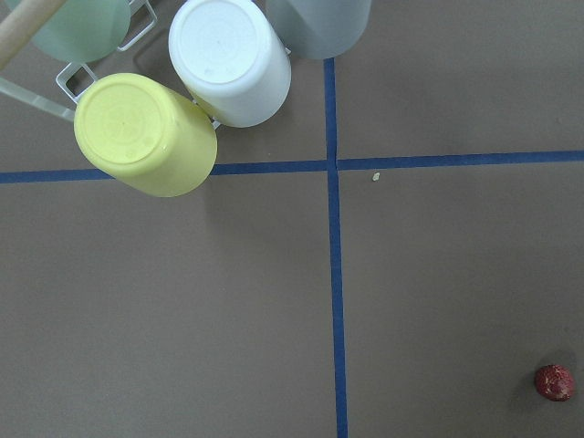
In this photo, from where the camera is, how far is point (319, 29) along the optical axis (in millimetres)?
273

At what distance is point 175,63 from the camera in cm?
23.6

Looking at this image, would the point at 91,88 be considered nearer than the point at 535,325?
Yes

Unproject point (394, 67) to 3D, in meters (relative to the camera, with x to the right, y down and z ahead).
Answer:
(0.092, -0.139, 0.384)

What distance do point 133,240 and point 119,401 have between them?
15.0 cm

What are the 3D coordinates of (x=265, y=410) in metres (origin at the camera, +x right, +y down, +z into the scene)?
(-0.024, 0.173, 0.389)

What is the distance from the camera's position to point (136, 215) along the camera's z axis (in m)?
0.390

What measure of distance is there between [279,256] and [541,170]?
0.817 ft

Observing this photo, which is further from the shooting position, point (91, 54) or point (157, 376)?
point (157, 376)

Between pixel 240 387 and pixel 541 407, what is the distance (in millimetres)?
275

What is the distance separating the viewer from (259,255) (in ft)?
1.272

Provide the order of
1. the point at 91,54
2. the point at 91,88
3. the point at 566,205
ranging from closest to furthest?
the point at 91,88
the point at 91,54
the point at 566,205

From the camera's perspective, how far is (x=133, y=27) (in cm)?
38.7

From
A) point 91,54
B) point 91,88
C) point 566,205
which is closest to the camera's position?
point 91,88

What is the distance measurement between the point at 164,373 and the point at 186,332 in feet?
0.142

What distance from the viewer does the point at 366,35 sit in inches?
15.12

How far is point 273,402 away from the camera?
0.389 meters

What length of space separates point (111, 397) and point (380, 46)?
405mm

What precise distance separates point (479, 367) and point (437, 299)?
0.072m

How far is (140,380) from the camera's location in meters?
0.391

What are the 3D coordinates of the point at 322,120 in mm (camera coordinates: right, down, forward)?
(27, -91, 386)

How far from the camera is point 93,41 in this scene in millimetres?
293

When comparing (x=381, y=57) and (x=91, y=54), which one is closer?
(x=91, y=54)
